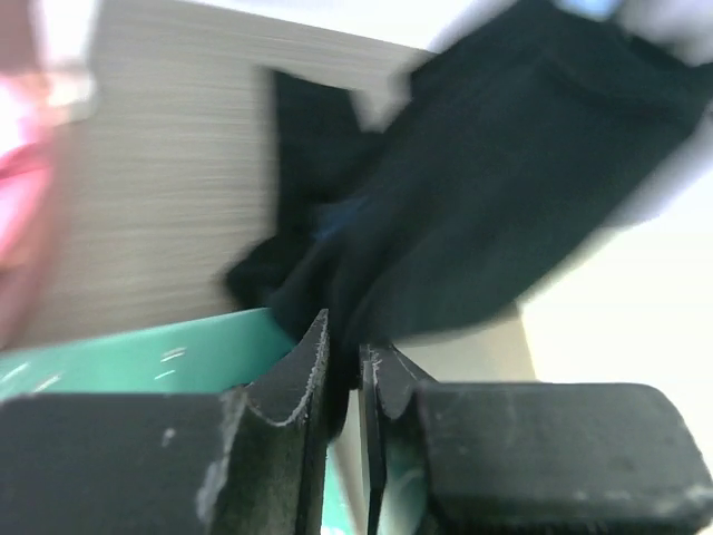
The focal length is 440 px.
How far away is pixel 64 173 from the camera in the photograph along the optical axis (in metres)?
0.414

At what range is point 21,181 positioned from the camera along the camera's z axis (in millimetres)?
357

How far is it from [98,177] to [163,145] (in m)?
0.076

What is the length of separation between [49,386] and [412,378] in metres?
0.329

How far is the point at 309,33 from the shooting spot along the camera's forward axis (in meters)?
0.635

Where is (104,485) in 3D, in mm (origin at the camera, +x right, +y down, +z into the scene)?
(-17, 15, 30)

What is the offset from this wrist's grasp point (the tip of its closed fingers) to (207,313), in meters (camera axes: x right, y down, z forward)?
(-0.141, 0.024, 0.273)

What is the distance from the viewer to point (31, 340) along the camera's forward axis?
1.156 feet

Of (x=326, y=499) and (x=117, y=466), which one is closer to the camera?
(x=117, y=466)

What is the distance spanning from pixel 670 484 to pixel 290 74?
63.3cm

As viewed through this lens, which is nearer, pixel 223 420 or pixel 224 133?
pixel 223 420

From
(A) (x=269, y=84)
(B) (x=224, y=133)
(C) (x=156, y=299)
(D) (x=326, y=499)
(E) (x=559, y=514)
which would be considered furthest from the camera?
(A) (x=269, y=84)

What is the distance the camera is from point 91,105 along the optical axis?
1.482 ft

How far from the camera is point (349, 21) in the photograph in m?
0.657

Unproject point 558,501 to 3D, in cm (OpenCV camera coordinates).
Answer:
(1.4, 1.6, 3.0)

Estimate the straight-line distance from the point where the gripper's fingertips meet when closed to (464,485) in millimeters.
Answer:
116

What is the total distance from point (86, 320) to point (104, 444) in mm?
407

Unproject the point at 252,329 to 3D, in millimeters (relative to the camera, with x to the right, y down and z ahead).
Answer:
(-94, 53, 392)

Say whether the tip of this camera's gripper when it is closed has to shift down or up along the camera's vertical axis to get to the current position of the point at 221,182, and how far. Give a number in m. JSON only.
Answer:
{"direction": "up", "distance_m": 0.115}

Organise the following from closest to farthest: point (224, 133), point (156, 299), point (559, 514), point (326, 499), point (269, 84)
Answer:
1. point (559, 514)
2. point (326, 499)
3. point (156, 299)
4. point (224, 133)
5. point (269, 84)

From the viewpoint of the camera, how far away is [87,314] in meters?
0.377

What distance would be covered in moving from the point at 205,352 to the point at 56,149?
252mm

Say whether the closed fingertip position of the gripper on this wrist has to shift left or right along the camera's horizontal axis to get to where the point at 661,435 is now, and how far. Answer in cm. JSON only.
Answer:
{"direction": "right", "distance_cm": 2.6}

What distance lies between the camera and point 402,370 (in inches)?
3.80

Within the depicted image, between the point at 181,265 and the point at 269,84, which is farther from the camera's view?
the point at 269,84

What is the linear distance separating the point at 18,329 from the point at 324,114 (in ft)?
1.362

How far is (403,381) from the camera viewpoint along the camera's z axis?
0.296ft
